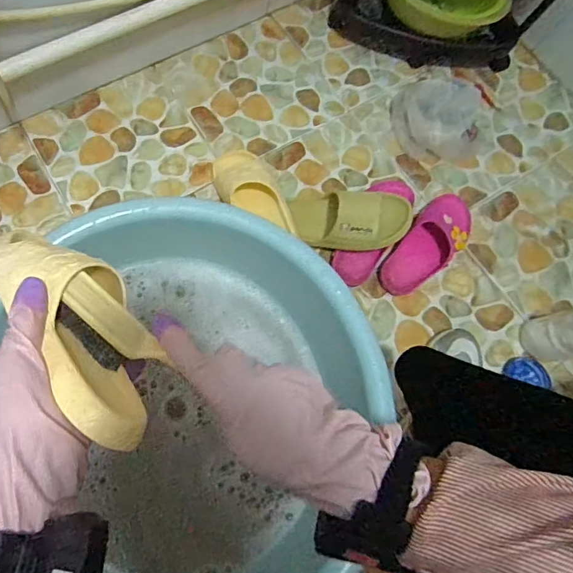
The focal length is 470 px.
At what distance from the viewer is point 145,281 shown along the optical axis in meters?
0.580

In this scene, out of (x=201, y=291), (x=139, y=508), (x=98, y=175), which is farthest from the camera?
(x=98, y=175)

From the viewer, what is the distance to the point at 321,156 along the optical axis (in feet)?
3.079

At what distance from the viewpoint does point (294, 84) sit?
3.159 ft

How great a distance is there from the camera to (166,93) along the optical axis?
2.937 feet

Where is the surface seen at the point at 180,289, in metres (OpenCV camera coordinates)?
(-0.139, 0.003, 0.585)

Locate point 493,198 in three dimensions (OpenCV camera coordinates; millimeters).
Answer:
(382, -176, 970)

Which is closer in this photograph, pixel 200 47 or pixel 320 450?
pixel 320 450

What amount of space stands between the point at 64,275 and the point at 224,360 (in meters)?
0.142

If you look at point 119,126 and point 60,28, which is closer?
point 60,28

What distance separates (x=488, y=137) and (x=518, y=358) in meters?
0.440

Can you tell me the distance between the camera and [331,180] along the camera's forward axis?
92.6cm

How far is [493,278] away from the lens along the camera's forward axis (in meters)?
0.919

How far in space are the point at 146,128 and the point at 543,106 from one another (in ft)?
2.675

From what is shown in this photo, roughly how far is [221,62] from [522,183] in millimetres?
643

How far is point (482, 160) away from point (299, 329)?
60.2 centimetres

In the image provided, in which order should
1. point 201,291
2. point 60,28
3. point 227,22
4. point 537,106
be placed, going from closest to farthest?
point 201,291, point 60,28, point 227,22, point 537,106

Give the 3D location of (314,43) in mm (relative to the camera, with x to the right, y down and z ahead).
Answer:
(53, -527, 992)

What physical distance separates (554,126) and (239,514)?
3.151 ft

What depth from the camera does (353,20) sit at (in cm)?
97.1

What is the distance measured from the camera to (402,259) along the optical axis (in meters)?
0.876

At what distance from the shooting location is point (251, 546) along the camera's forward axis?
53.1cm

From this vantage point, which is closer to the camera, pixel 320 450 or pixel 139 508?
pixel 320 450
